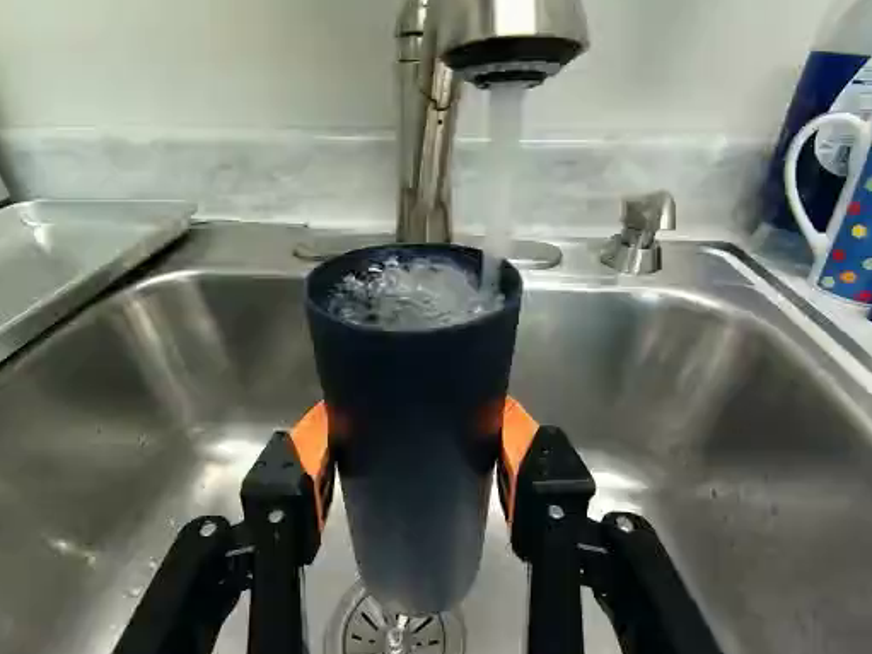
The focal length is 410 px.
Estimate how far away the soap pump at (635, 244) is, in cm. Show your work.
Physical size ≈ 6.8 cm
Edges: (625, 274), (653, 194)
Size in the image = √((653 - 625)² + (274 - 194)²) = 85 px
Depth = focal length · physical size / size in the image = 410 · 6.8 / 85 = 32.8 cm
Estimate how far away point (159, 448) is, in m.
0.40
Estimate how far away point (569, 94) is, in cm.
39.4
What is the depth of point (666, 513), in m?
0.37
